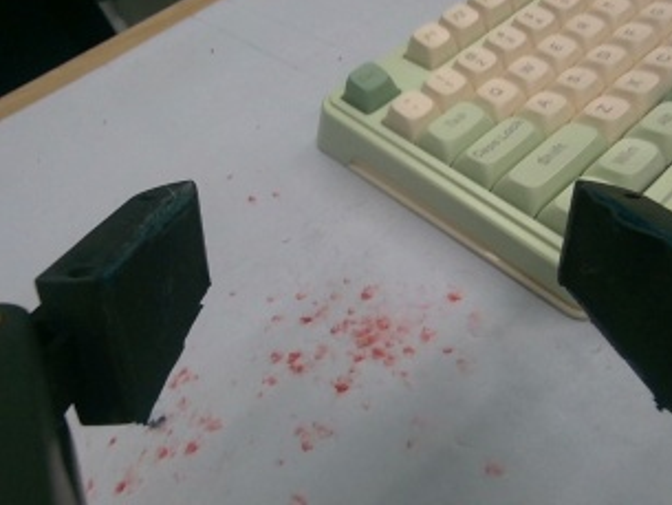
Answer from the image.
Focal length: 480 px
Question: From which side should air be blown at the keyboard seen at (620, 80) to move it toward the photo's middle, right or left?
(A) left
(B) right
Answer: (B)

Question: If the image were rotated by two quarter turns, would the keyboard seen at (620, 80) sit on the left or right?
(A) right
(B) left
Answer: (B)

